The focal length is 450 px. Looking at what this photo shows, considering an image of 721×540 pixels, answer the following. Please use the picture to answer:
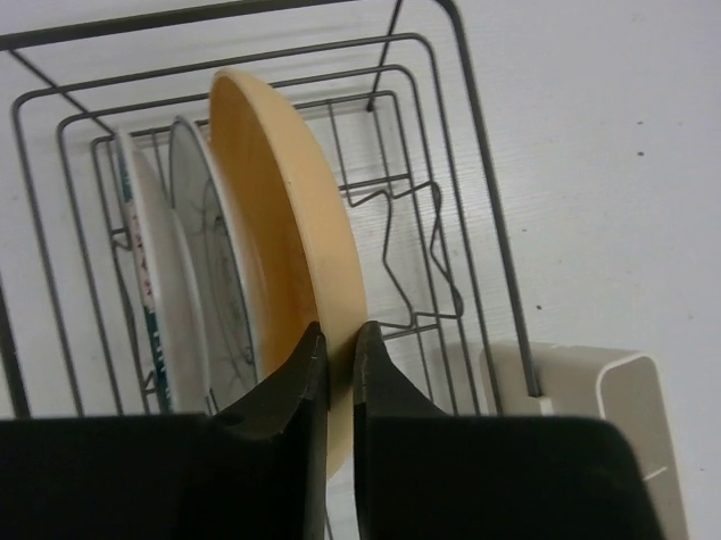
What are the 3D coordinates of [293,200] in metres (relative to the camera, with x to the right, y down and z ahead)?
(-0.019, -0.020, 0.129)

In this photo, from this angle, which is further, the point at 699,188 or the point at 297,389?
the point at 699,188

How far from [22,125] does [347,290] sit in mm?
302

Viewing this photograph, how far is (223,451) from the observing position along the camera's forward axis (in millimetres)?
37

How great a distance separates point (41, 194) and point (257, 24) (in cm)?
19.2

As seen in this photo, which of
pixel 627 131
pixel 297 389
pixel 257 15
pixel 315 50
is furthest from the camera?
pixel 627 131

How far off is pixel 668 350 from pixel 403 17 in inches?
13.17

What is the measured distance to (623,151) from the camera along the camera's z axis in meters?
0.35

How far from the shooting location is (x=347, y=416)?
74 millimetres

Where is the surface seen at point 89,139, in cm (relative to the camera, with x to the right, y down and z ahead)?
(-18.8, -9.1, 30.9)

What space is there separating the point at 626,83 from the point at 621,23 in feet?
0.15

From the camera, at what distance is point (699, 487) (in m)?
0.37

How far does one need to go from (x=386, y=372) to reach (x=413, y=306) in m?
0.24

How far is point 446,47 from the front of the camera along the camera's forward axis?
0.34 m

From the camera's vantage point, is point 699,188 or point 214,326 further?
point 699,188

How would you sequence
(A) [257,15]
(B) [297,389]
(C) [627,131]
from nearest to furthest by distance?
(B) [297,389] → (A) [257,15] → (C) [627,131]

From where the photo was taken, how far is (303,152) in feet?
0.46

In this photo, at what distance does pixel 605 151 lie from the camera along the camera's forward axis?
0.35m

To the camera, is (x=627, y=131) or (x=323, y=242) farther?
(x=627, y=131)

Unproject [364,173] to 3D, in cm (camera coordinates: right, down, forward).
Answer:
(0.3, -7.1, 33.0)

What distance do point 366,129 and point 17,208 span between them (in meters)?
0.25

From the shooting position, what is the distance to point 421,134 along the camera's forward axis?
330 mm

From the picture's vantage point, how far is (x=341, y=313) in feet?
0.43
